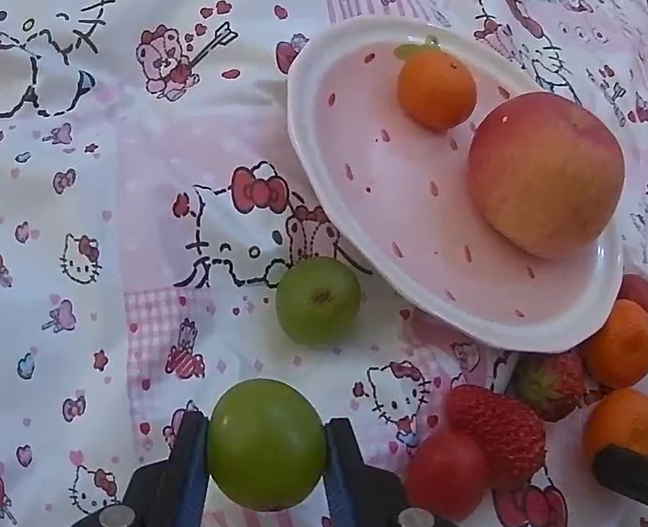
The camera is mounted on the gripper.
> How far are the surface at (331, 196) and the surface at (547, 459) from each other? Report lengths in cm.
Approx. 15.0 cm.
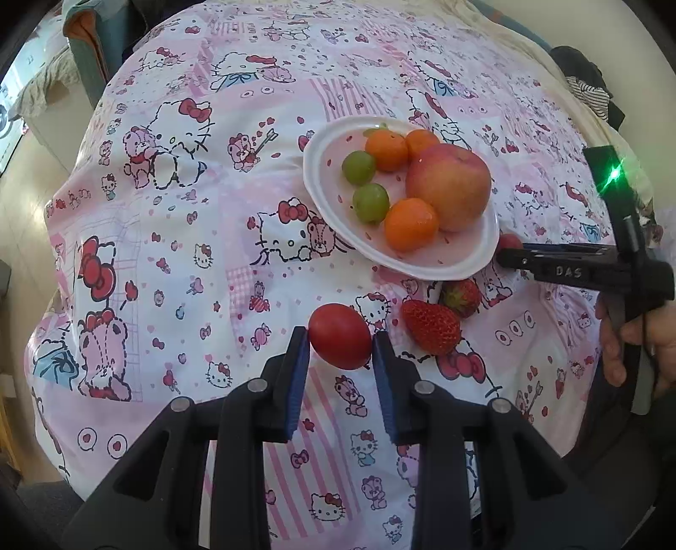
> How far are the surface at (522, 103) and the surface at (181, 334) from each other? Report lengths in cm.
Approx. 74.3 cm.
